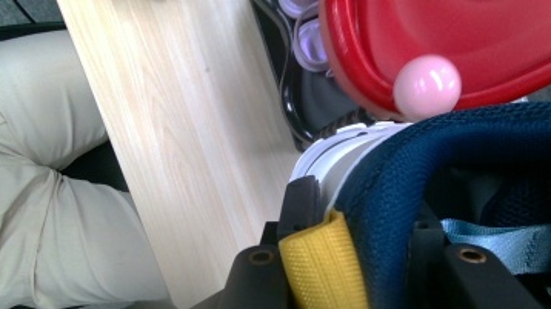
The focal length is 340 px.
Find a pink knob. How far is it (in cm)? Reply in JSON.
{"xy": [427, 85], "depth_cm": 15.5}
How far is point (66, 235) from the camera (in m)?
0.496
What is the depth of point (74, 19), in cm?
42.9
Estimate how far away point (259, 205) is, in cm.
48.3
